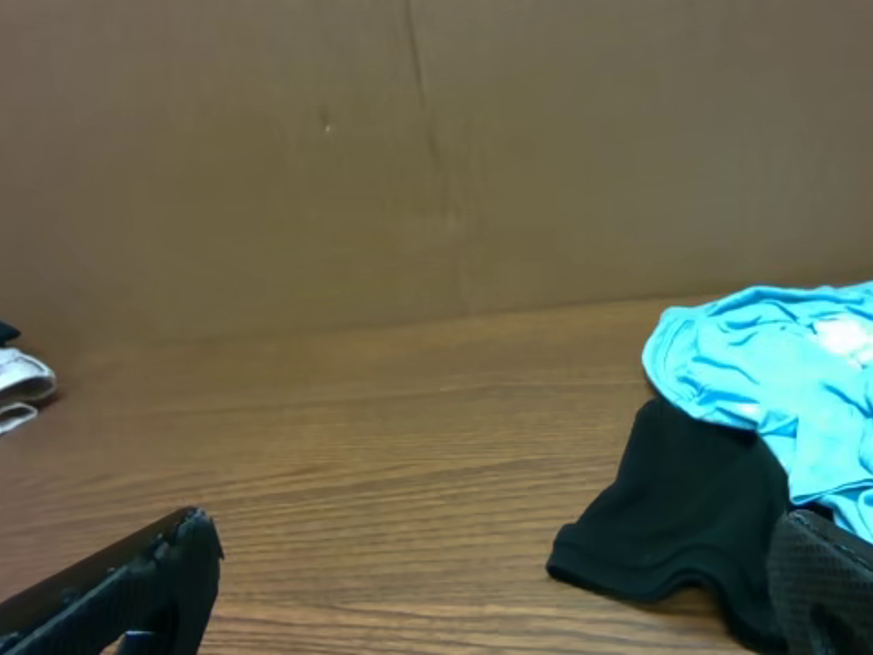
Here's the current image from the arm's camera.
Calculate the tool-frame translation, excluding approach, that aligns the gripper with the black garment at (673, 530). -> 10.0cm right / 17.1cm down
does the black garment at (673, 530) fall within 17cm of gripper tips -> nope
